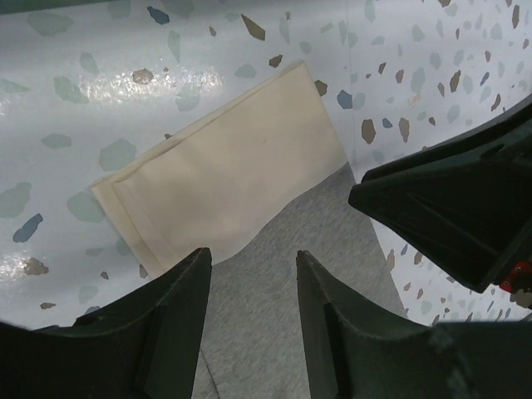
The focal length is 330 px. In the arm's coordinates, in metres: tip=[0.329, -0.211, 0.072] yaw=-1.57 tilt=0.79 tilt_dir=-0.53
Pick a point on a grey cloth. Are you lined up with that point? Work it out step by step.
Grey cloth: at (252, 357)
Where the gripper would land if it went straight down: (212, 226)
Offset right in the picture ≈ 0.028 m
Offset up in the picture ≈ -0.102 m
Picture right, in the arm's axes = (cos(yaw), sin(yaw)) = (cos(-1.57), sin(-1.57)) = (0.001, -1.000)
Picture up, in the arm's axes = (-sin(yaw), cos(yaw)) = (1.000, 0.001)
Move = offset right · picture right + offset up · picture up = 0.028 · (0.001, -1.000) + (-0.102) · (1.000, 0.001) = (-0.102, -0.028) m
Goal = tip + move = (0.329, -0.211) + (-0.102, -0.028) = (0.227, -0.239) m
Distance to move = √((-0.102)² + (-0.028)²) = 0.106 m
Lined up (within 0.02 m)? 0.106 ≥ 0.02, so no
